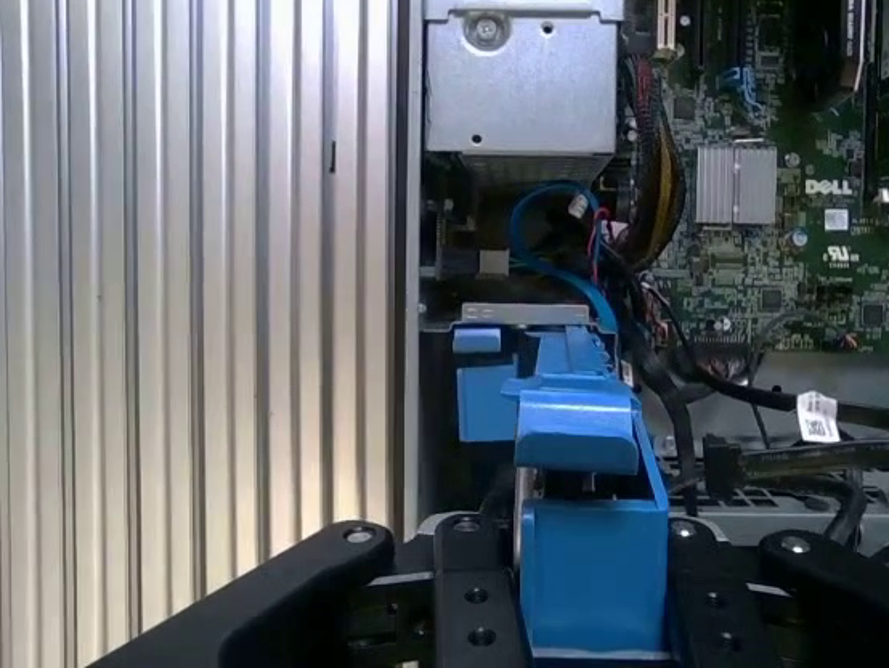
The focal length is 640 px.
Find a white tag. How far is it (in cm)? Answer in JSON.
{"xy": [819, 410], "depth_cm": 21.8}
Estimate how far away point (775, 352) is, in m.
0.367
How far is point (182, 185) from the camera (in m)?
0.378
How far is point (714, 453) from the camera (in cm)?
15.9
